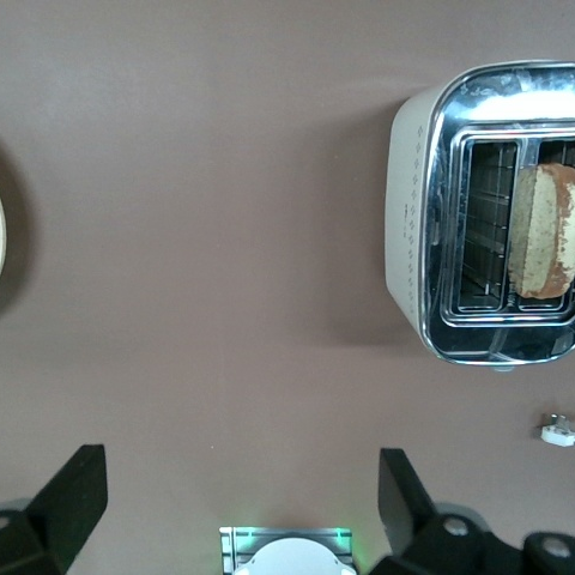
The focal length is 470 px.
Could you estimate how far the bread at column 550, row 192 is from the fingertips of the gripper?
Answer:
12.0 in away.
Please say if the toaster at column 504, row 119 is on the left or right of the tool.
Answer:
Right, I think.
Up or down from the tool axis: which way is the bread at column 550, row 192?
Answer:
You'd move up.
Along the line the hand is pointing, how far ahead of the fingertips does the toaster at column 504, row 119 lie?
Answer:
Roughly 8.1 in ahead of the tips.
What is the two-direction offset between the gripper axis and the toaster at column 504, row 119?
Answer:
You'd move 7.3 in right and 6.6 in up.
